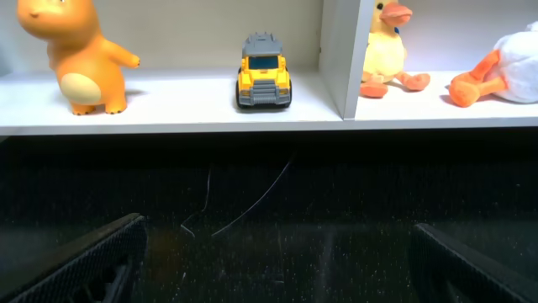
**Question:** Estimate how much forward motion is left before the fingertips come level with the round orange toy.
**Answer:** Looks like 19.3 cm.

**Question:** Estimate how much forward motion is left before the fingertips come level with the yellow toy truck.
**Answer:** Looks like 21.8 cm.

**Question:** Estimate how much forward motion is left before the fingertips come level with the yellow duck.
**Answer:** Looks like 29.4 cm.

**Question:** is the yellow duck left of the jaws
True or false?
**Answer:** false

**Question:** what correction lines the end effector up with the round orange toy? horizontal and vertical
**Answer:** Just 19.8 cm to the left and 7.1 cm up.

